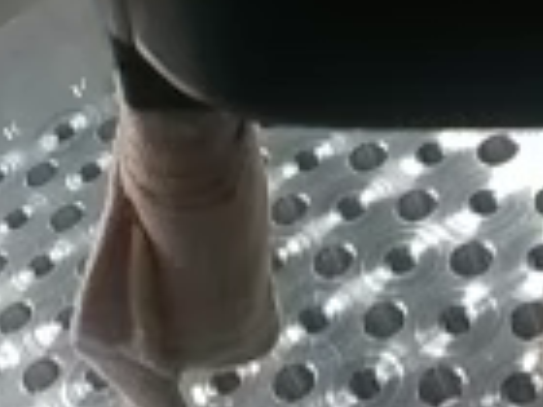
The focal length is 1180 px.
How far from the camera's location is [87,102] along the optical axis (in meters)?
0.298

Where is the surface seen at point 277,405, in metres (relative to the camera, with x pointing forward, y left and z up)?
(0.210, -0.001, -0.036)

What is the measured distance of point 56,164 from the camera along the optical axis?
11.20 inches

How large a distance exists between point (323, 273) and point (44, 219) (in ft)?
0.251

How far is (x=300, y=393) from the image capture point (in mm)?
210

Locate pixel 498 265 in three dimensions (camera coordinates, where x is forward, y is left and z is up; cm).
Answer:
(21.2, -4.1, -1.1)

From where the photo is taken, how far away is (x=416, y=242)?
224 mm

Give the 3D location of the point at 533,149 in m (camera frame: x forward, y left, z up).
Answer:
(0.229, -0.051, 0.011)

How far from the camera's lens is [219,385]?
0.717 ft

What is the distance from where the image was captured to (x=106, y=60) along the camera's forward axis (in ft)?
1.011

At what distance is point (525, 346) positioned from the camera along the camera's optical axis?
197mm

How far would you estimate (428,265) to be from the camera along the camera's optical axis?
21.9 centimetres

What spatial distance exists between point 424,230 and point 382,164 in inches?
0.91

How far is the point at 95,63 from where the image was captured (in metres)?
0.308
